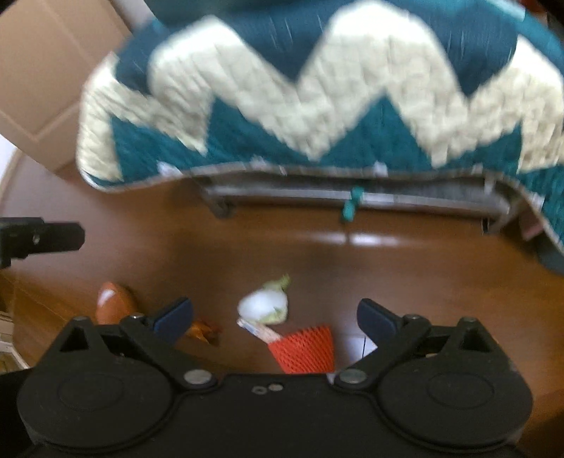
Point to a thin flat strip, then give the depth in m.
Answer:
[259, 329], 0.443 m

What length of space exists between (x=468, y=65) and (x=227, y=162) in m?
0.296

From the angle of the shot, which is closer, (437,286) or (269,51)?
(269,51)

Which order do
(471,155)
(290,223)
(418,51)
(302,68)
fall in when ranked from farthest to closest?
(290,223) > (471,155) > (302,68) > (418,51)

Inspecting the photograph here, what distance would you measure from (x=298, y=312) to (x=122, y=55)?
47.3 cm

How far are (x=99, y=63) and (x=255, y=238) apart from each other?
0.664 meters

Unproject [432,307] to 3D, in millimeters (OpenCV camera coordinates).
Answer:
(281, 121, 406)

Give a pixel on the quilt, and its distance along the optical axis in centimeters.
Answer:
(317, 98), 20.0 centimeters

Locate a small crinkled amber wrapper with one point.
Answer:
[204, 330]

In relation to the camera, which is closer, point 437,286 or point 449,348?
point 449,348

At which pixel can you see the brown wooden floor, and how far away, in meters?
(405,282), 0.432 meters

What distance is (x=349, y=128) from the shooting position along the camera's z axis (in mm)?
227

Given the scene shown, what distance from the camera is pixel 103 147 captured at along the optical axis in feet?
0.884

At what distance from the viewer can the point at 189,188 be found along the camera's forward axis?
60.1 cm

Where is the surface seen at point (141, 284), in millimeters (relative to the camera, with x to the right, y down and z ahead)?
(-320, 103, 554)

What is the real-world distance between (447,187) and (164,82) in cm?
41.5

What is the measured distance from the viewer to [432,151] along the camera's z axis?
0.230 metres

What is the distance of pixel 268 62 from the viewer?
0.172 metres

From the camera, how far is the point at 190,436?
38mm

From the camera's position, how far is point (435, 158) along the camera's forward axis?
24.2cm

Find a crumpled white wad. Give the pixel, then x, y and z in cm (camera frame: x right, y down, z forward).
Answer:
(262, 304), at (-2.6, 11.1, 44.7)

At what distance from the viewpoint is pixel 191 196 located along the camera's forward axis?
592 millimetres
